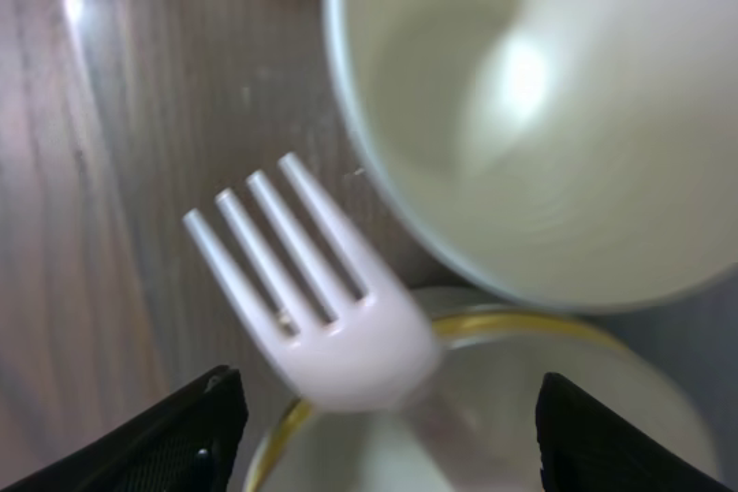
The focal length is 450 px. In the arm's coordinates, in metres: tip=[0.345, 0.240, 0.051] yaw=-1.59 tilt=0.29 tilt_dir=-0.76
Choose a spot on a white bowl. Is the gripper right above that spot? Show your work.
White bowl: at (529, 137)
Going straight down, the gripper lands at: (349, 306)
Gap right in the image: about 0.057 m
Gap up in the image: about 0.058 m
Image right, in the arm's axes = (cos(yaw), sin(yaw)) = (cos(-1.59), sin(-1.59)) = (-0.019, -1.000)
Image up, in the arm's axes = (-sin(yaw), cos(yaw)) = (1.000, -0.019)
Move = gap right * image right + gap up * image up = 0.057 * (-0.019, -1.000) + 0.058 * (1.000, -0.019) = (0.057, -0.058) m
Goal = tip + move = (0.345, 0.240) + (0.057, -0.058) = (0.402, 0.182) m
Length of the move = sqrt(0.057^2 + (-0.058)^2) = 0.081 m
Lined up (within 0.02 m)? 0.081 >= 0.02, so no
